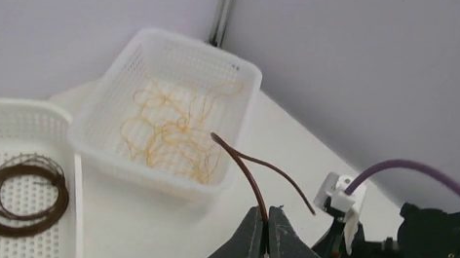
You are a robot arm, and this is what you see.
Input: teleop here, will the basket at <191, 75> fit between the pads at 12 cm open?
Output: no
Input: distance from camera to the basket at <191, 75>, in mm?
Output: 842 mm
